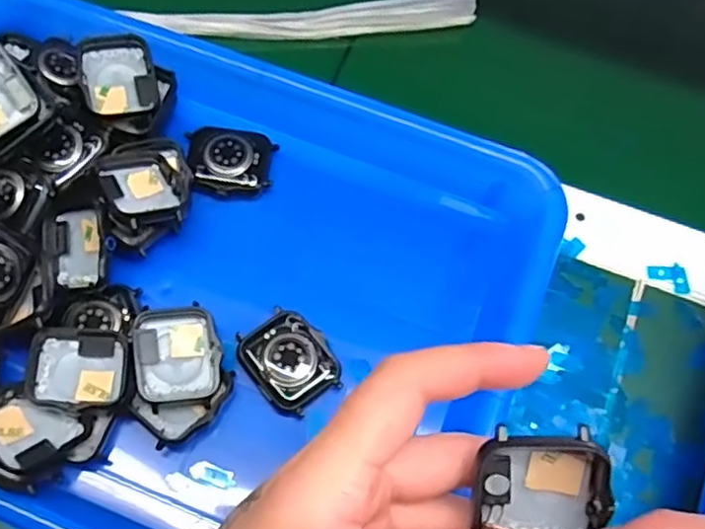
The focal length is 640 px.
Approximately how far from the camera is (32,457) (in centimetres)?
24.3

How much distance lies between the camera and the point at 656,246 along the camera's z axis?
36.1 cm

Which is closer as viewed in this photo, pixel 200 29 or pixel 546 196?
pixel 546 196

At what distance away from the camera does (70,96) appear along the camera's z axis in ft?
1.054

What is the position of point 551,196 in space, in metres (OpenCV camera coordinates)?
(0.093, -0.030, 0.328)

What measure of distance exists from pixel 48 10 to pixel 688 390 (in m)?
0.391

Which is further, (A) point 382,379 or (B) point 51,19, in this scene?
(B) point 51,19

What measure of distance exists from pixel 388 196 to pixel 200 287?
111 mm

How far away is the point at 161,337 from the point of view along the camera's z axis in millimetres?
282

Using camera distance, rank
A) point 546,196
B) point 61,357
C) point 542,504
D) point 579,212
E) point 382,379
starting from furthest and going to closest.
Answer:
point 579,212 > point 546,196 > point 61,357 > point 542,504 > point 382,379

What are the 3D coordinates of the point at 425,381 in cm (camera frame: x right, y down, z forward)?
(2.0, 3.3, 18.0)

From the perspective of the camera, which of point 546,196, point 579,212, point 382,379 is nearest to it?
point 382,379

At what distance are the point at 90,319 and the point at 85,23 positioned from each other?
19.0 cm

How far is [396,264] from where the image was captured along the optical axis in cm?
34.1

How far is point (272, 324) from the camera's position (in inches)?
11.67

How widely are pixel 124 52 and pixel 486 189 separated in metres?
0.198

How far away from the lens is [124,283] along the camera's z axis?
0.297m

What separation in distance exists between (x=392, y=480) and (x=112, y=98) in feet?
0.801

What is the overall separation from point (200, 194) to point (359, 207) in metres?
0.084

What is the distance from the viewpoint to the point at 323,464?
0.167 metres

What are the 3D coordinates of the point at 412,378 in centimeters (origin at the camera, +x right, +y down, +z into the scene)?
(1.6, 3.3, 17.9)

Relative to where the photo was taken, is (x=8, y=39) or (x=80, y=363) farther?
(x=8, y=39)

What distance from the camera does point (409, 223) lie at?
0.347 m
